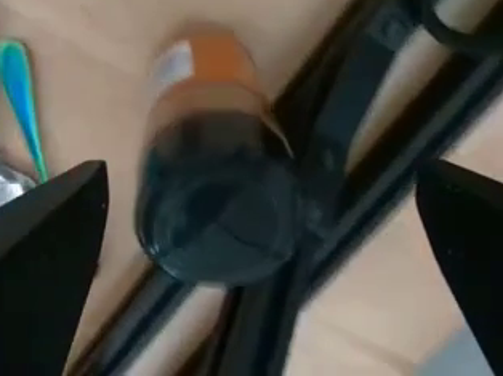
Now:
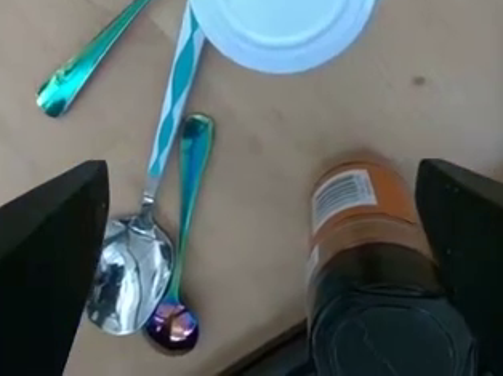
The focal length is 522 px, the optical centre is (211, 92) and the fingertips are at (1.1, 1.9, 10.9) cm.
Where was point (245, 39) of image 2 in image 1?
out of view
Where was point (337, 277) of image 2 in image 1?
[158, 161]
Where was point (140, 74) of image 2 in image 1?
out of view
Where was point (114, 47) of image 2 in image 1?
out of view
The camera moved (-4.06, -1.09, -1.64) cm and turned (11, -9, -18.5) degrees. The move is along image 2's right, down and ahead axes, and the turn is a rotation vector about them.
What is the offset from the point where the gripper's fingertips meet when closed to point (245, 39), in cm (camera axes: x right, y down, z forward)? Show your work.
In image 1: out of view, so can't triangulate
Depth ≈ 12.6 cm
Right of the camera = (x - centre x) * depth / focal length = (245 - 211) * 12.6 / 522 = 0.8 cm
Down from the camera = (y - centre y) * depth / focal length = (39 - 92) * 12.6 / 522 = -1.3 cm
Offset = (right, down, depth) - fingertips = (0.8, -1.3, 12.6) - (1.1, 1.9, 10.9) = (-0.3, -3.2, 1.7) cm
Between the fingers? no
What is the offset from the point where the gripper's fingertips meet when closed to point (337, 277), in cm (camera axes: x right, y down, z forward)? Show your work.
In image 1: (158, 161)
Lens distortion: small
With the camera's turn undone = (158, 161) rotated by (-11, 9, 18.5) degrees = (202, 256)
Disparity in x = 202 - 337 = -135 px
Pixels from centre = 202 - 211 = -9 px
Depth = (focal length * move right - pixels from centre * move ahead) / disparity = (522 * (-4.06) - (-9) * (-1.64)) / (-135) = (-2119.32 - 14.76) / (-135) = -2134.08 / (-135) = 15.8 cm
Right of the camera = (x - centre x) * depth / focal length = (337 - 211) * 15.8 / 522 = 3.8 cm
Down from the camera = (y - centre y) * depth / focal length = (277 - 92) * 15.8 / 522 = 5.6 cm
Offset = (right, down, depth) - fingertips = (3.8, 5.6, 15.8) - (1.1, 1.9, 10.9) = (2.7, 3.7, 4.9) cm
Between the fingers? no
